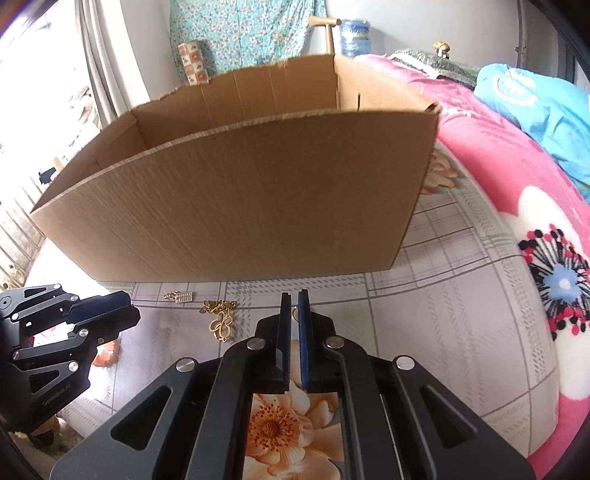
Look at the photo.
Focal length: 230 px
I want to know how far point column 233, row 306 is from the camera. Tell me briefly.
The distance from the camera to point column 233, row 306 is 15.2cm.

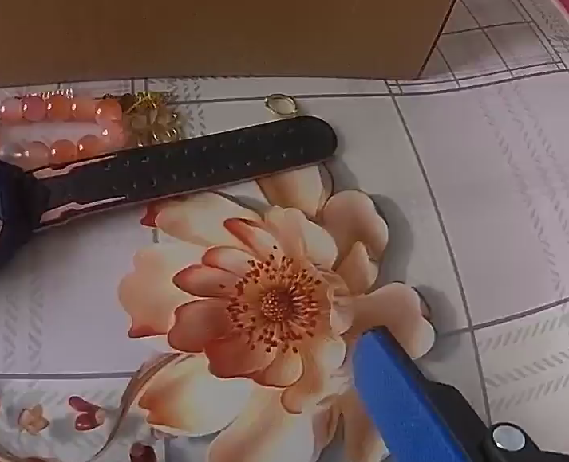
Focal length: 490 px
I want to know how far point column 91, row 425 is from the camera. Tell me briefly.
The distance from the camera to point column 91, row 425 is 12.2cm.

